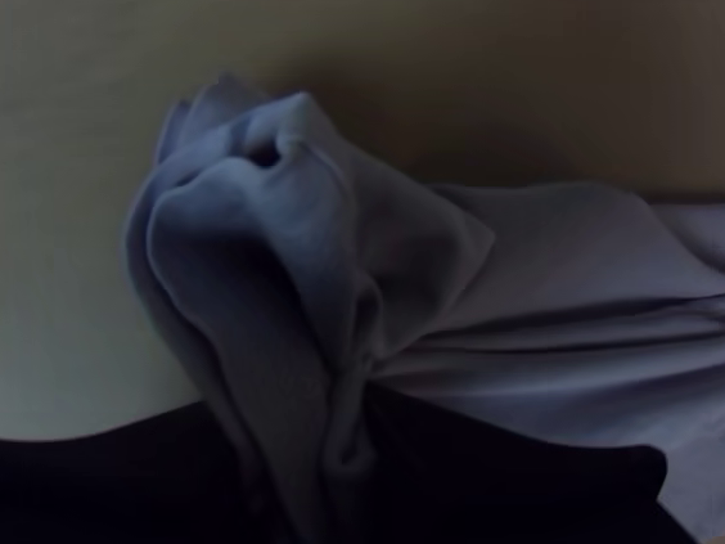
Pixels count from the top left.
From this vantage point, how far off is the t-shirt at x=549, y=305?
=> 13.9 centimetres
From this vantage point, how far off is pixel x=498, y=202?
=> 13.6 centimetres
From this vantage point, how far off is pixel x=545, y=229?
=> 14.0 centimetres
From this vantage point, how far off is pixel x=431, y=346?
=> 13.0 centimetres
